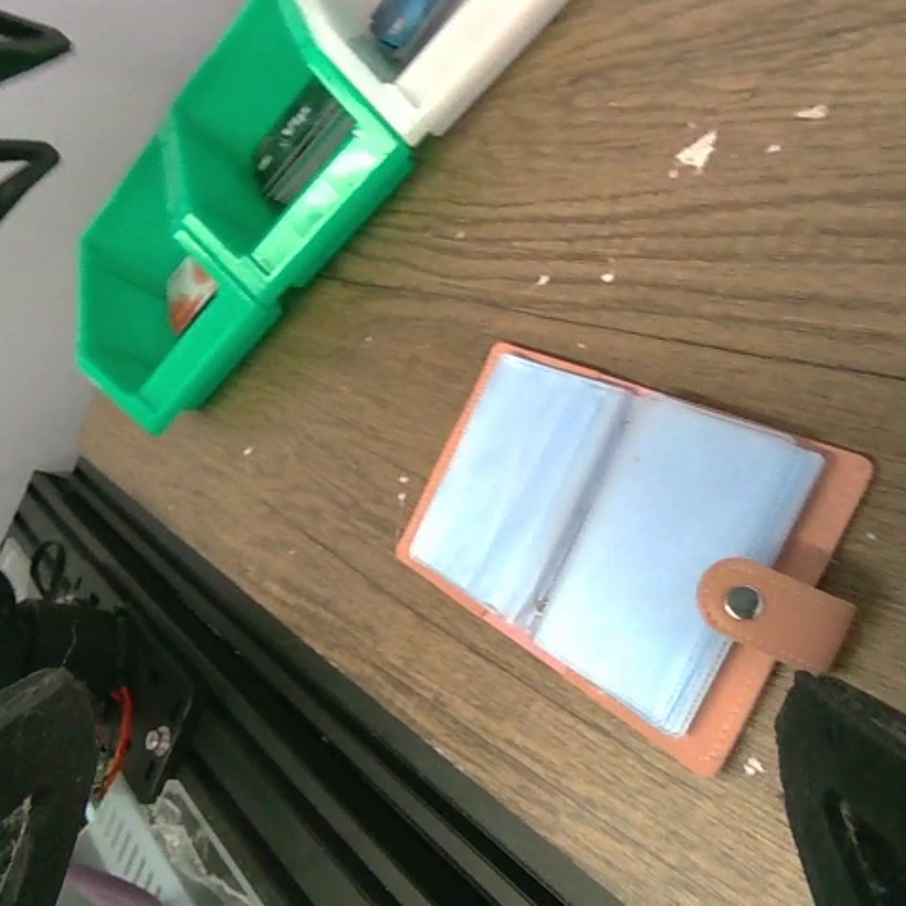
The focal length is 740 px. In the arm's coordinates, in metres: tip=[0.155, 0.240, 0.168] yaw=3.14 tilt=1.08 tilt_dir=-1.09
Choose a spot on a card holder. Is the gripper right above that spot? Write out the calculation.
Card holder: at (593, 514)
Going straight down, the gripper lands at: (815, 770)
Error right in the image ≈ -0.053 m
Error up in the image ≈ 0.085 m
Image right, in the arm's axes = (cos(yaw), sin(yaw)) = (cos(3.14), sin(3.14)) = (-1.000, 0.002)
Image up, in the arm's axes = (-sin(yaw), cos(yaw)) = (-0.002, -1.000)
Move = error right × image right + error up × image up = -0.053 × (-1.000, 0.002) + 0.085 × (-0.002, -1.000) = (0.053, -0.085) m
Goal = tip + move = (0.155, 0.240) + (0.053, -0.085) = (0.208, 0.155) m
Distance to move = √(0.053² + (-0.085)²) = 0.100 m
Lined up (within 0.02 m)? 0.100 ≥ 0.02, so no
